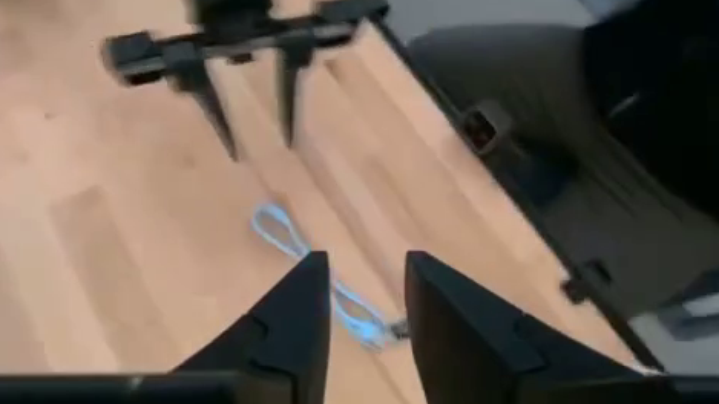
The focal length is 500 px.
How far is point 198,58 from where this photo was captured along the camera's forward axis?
34.4 centimetres

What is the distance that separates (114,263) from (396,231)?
0.271 meters

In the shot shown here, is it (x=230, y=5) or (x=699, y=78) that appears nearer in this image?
(x=230, y=5)

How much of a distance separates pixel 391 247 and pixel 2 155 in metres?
0.385

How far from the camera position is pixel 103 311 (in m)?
0.410

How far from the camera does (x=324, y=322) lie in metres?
0.084

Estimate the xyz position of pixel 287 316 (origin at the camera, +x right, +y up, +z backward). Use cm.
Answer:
(-1.1, -1.7, -7.4)

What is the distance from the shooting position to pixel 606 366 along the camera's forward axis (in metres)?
0.064

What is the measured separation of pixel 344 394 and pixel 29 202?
1.086 ft

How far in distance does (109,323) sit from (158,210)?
0.360ft

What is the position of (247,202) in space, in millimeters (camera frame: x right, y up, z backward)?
(-111, -1, -485)

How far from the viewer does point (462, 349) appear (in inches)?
3.00

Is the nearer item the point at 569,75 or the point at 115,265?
the point at 115,265

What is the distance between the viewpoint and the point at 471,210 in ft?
1.808

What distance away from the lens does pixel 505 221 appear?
1.827 ft

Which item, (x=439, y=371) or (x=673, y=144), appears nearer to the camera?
(x=439, y=371)

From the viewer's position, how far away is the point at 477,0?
79.95 inches

